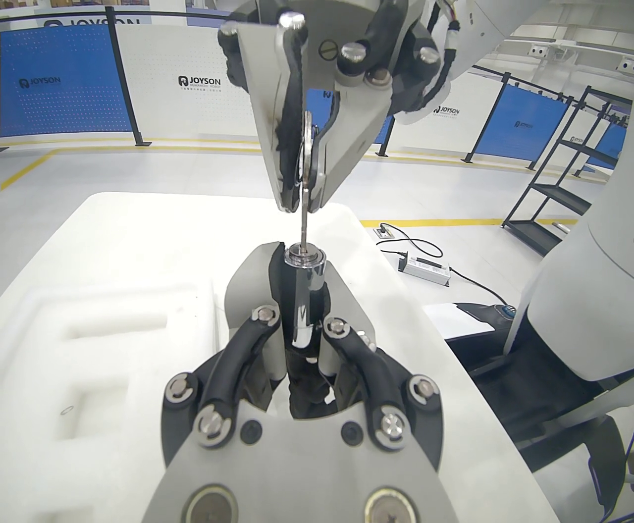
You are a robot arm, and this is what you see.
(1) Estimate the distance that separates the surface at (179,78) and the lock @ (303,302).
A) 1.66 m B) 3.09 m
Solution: B)
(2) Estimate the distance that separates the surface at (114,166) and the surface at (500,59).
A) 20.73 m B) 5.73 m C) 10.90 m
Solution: B)
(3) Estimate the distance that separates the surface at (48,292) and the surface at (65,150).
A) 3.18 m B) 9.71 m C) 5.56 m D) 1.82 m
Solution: A)
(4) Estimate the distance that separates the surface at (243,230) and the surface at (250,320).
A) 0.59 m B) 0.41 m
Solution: B)
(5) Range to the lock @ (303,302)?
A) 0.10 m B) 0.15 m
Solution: A)
